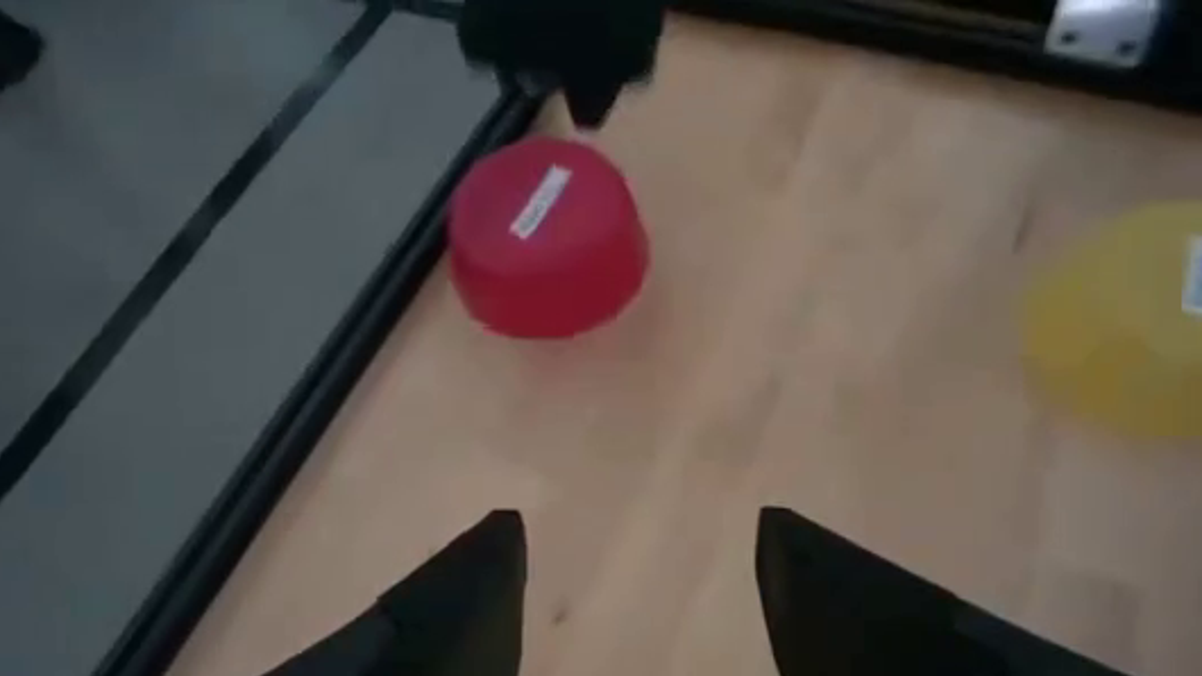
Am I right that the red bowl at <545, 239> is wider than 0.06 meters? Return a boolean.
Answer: true
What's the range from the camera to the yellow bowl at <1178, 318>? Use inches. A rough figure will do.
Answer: 13 inches
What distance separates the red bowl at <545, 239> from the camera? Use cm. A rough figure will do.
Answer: 39 centimeters
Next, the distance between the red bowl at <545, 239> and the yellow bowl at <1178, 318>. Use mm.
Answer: 296 millimeters
